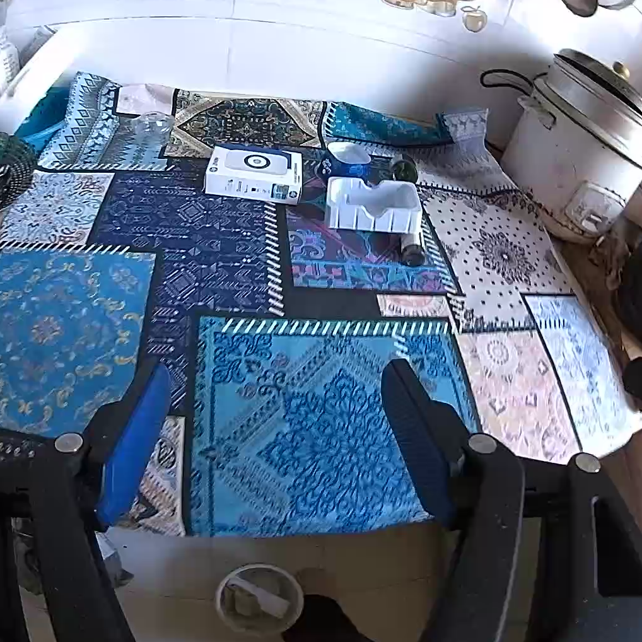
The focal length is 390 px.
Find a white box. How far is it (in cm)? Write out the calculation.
Pixel: (254, 174)
Endpoints: (206, 169), (302, 179)
Apparent size = sqrt((302 - 206)^2 + (179 - 169)^2) = 97 px
Real size ≈ 11.2 cm
Depth = focal length * real size / apparent size = 390 * 11.2 / 97 = 45.0 cm
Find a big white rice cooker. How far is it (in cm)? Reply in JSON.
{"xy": [584, 157], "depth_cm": 40.7}
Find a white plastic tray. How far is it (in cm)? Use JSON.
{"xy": [373, 205], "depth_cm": 43.4}
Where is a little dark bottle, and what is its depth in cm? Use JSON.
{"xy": [410, 246], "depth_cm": 40.9}
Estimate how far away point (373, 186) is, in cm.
51.5
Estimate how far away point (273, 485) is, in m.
0.250
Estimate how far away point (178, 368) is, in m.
0.302
